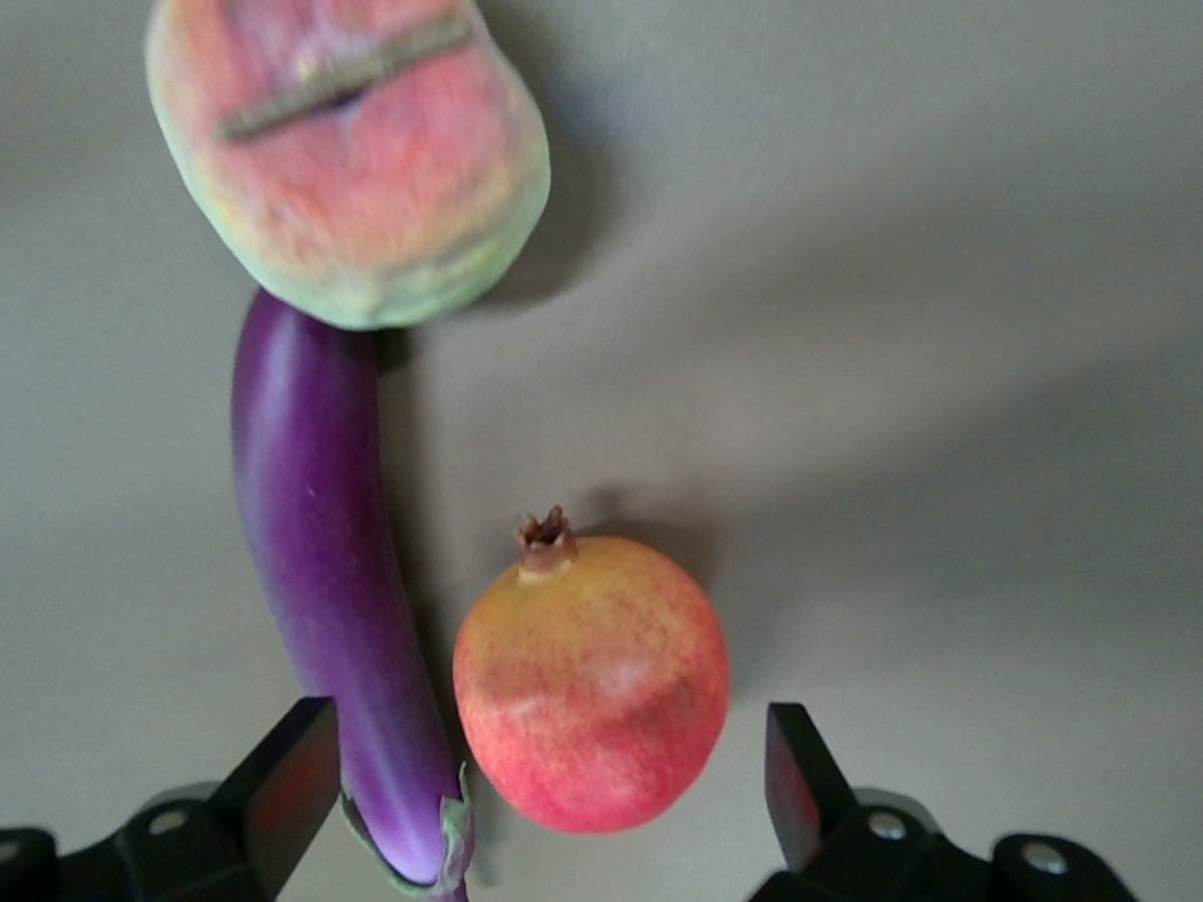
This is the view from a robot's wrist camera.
**After rotating the image 360 degrees, does the eggplant appear to the left of the fruit at (591, 656)?**
Yes.

**If something struck the eggplant on its right as seen in the photo, would the eggplant move toward the edge or the middle of the frame?**
The edge.

**If a waterline drawn on the image rose steadily from its bottom edge, which of the fruit at (591, 656) or the eggplant would it reach last?**
The eggplant.

